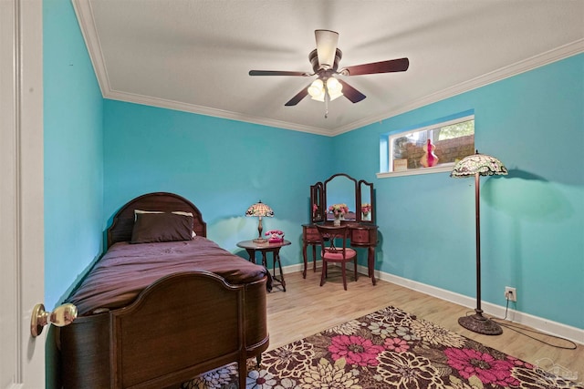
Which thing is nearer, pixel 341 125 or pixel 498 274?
pixel 498 274

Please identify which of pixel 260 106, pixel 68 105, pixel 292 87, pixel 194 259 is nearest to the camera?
pixel 68 105

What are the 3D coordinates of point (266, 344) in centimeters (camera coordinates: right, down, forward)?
(-17, 101, 167)

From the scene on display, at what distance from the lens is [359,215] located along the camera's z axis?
3.92 meters

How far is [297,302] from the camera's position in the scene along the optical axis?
9.48 feet

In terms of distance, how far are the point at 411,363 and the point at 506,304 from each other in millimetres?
1399

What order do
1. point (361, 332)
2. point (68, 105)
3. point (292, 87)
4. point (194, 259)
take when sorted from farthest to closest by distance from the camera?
point (292, 87) > point (361, 332) > point (194, 259) > point (68, 105)

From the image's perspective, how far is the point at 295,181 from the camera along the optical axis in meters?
4.28

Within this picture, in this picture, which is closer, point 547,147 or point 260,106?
point 547,147

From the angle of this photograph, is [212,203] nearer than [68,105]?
No

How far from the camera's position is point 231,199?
3662mm

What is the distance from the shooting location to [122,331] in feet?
3.93

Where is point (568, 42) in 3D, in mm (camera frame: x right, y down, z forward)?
(2269, -1252, 2047)

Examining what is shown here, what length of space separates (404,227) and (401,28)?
2.43 meters

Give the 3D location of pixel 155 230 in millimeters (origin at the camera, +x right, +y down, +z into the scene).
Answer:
(-1530, 399, 2793)

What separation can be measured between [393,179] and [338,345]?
2379 mm

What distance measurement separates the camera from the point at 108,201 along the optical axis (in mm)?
2928

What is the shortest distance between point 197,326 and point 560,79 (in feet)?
11.3

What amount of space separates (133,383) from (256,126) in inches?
132

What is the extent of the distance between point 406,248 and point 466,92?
2.02 m

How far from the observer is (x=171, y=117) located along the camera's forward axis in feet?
10.7

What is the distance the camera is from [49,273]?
1157 millimetres

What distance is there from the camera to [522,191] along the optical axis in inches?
93.3
